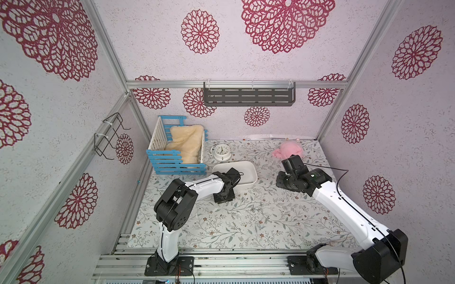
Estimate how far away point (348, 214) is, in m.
0.454
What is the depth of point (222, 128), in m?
1.217
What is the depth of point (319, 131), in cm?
121.7
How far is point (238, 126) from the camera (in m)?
1.209
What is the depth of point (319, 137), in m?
1.234
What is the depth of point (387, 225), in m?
0.751
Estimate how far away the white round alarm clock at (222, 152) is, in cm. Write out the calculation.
Edge pixels: (213, 155), (230, 149)
Real span ≈ 11.2 cm
Span in the image = √((230 − 213)² + (155 − 149)²) = 18 px
Focal length ≈ 180 px
Distance from the camera = focal length × real span ÷ span in the image = 180 × 11.2 ÷ 18 = 112.0 cm
